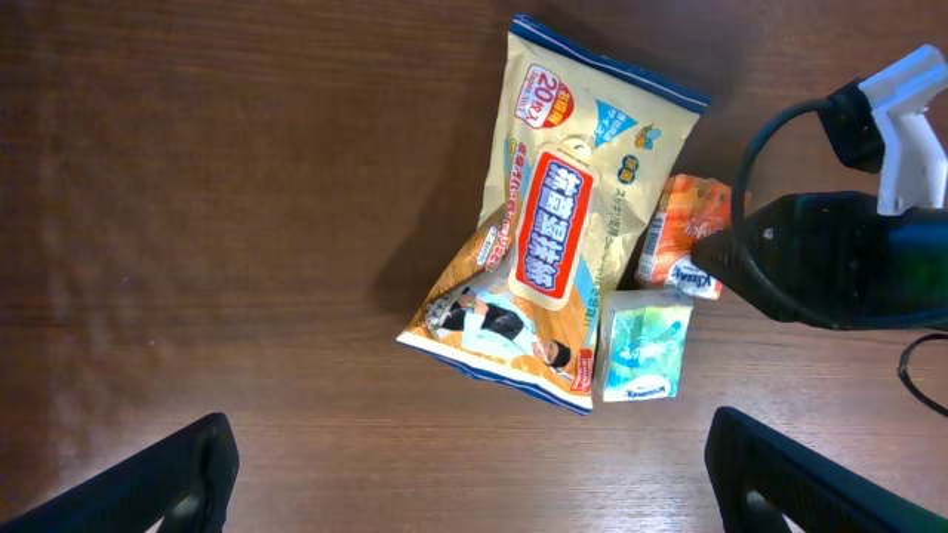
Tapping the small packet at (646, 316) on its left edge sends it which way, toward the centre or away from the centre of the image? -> away from the centre
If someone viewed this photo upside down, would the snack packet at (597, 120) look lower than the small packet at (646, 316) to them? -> yes
